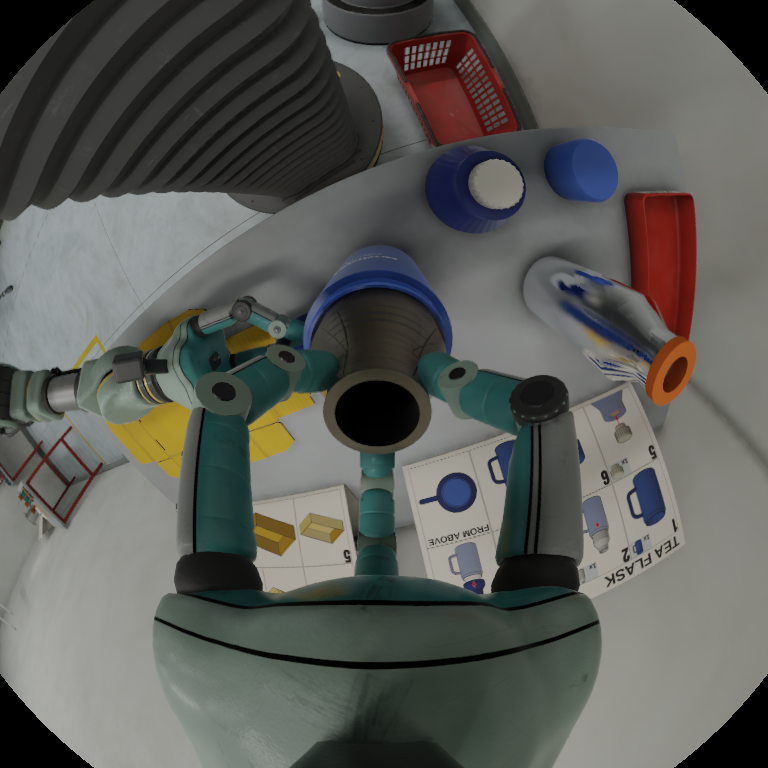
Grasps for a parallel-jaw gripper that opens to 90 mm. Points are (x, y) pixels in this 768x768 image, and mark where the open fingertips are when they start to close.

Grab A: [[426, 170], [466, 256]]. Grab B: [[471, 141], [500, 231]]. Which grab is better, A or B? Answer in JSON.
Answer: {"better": "B", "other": "misses"}

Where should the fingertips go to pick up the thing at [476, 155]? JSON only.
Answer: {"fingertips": [[463, 141], [504, 232]]}

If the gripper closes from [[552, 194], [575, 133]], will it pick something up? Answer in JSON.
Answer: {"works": true}

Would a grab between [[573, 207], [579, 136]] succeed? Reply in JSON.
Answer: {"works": true}

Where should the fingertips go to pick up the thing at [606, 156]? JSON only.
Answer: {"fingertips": [[566, 133], [586, 209]]}

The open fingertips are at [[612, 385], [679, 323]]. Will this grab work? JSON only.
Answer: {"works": true}

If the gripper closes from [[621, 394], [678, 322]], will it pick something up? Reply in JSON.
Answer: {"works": true}

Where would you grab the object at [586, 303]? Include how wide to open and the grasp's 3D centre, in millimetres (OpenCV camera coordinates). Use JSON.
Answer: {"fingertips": [[619, 389], [666, 307]], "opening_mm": 73, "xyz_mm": [188, -25, 148]}

